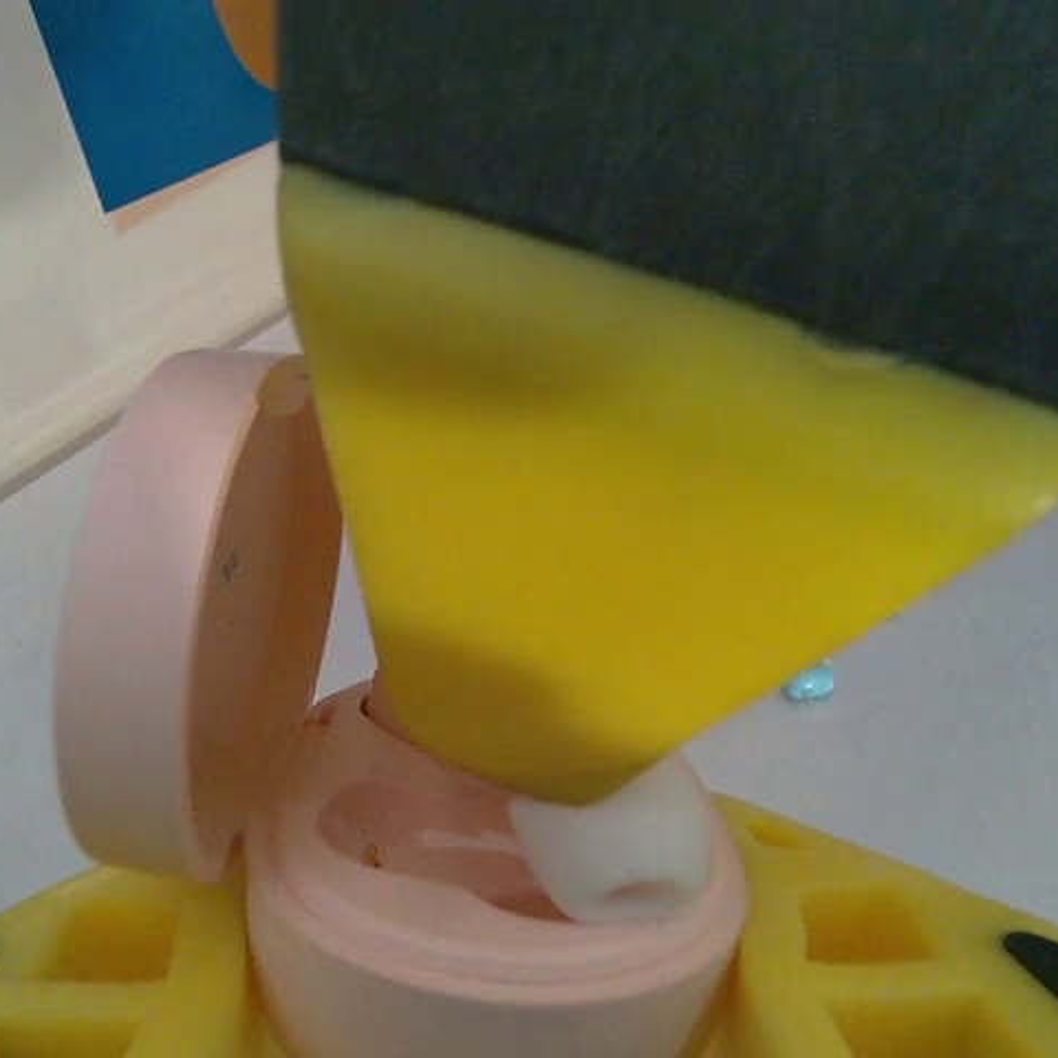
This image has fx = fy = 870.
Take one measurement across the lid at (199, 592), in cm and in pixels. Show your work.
Actual span ≈ 3.7 cm
Endpoints: (148, 870), (243, 354)
Span in the image = √((243 - 148)² + (870 - 354)²) = 525 px
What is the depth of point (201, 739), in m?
0.057
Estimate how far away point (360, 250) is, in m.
0.036
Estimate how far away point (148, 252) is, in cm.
62.5
